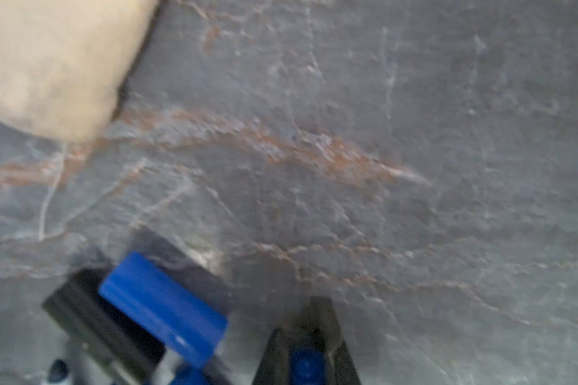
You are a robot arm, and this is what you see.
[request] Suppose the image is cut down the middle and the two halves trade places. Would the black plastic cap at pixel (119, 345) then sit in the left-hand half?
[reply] No
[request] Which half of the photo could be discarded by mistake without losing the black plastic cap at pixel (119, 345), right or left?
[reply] Right
